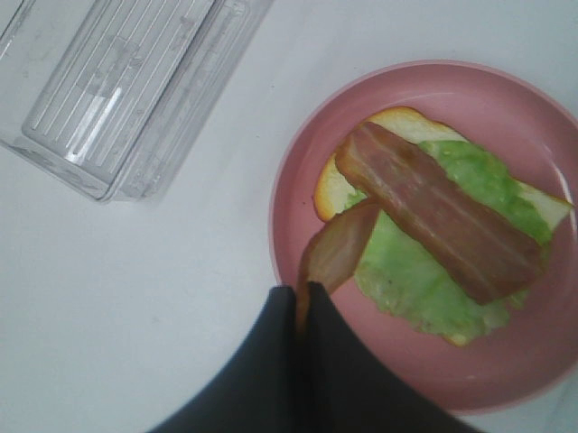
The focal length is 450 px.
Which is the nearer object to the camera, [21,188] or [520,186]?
[520,186]

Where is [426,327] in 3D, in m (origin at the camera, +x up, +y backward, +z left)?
(-0.074, -0.263, -0.080)

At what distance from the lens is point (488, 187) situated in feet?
0.888

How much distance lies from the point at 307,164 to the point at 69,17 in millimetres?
226

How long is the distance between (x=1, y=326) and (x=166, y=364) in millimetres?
132

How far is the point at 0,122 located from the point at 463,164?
0.341 m

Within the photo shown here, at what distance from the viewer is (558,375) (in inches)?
9.80

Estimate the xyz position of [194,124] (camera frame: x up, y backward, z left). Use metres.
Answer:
(0.055, -0.332, 0.069)

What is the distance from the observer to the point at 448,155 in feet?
0.911

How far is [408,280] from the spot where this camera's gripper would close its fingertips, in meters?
0.163

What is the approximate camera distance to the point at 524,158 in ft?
0.949

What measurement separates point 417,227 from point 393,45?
0.136 metres

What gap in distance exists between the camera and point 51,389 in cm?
32.4

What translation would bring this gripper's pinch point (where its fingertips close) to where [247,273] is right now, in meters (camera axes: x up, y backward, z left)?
(-0.020, -0.192, 0.029)

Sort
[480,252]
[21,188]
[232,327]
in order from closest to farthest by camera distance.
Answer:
[480,252], [232,327], [21,188]

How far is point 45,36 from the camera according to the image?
1.173 feet

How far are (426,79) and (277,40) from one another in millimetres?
111

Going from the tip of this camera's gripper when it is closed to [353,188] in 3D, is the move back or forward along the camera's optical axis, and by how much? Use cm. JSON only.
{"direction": "forward", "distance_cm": 15.8}

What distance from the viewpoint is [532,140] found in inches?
11.34

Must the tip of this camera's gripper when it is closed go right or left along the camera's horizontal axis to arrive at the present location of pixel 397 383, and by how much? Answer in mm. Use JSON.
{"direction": "right", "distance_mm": 17}

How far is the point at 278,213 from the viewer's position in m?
0.288

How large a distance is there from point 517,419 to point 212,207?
23.5cm

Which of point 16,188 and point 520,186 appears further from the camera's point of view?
point 16,188

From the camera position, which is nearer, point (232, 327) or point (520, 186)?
point (520, 186)

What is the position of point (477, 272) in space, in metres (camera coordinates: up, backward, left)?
(-0.042, -0.263, -0.109)

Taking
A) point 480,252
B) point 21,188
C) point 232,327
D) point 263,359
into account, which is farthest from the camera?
point 21,188

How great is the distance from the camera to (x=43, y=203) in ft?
1.127
